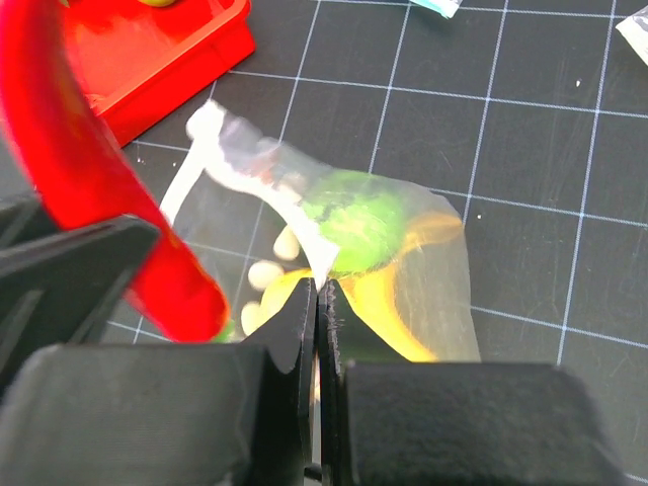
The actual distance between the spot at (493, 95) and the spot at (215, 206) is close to 32.4cm.
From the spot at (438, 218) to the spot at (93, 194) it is 32.9cm.
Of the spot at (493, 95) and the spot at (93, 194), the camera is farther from the spot at (493, 95).
